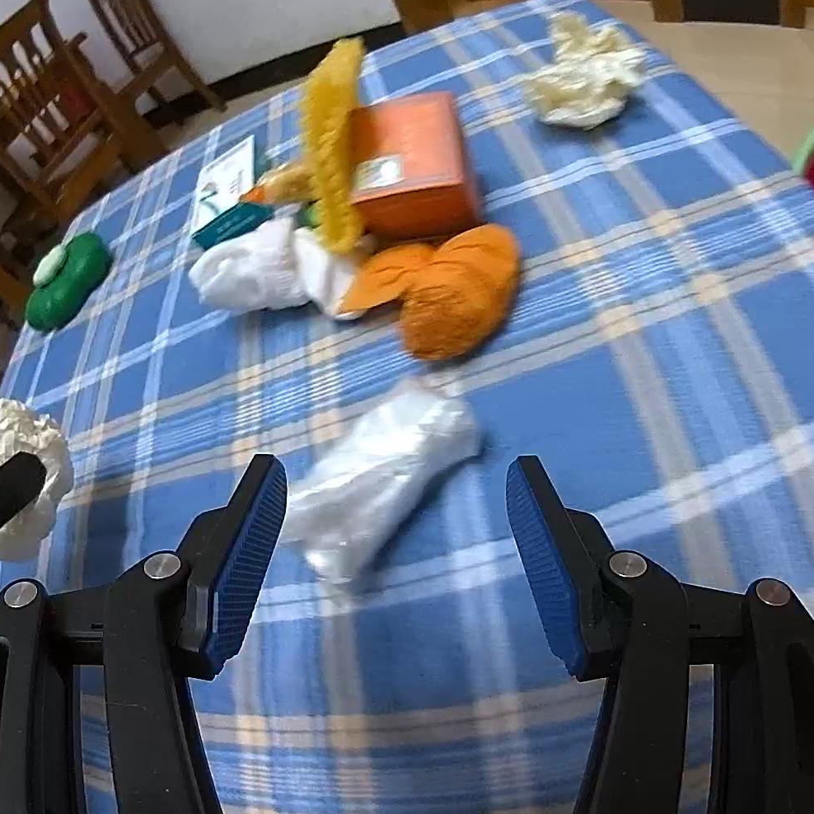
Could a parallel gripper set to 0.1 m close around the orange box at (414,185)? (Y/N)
Y

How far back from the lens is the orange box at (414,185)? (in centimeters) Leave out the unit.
18.1

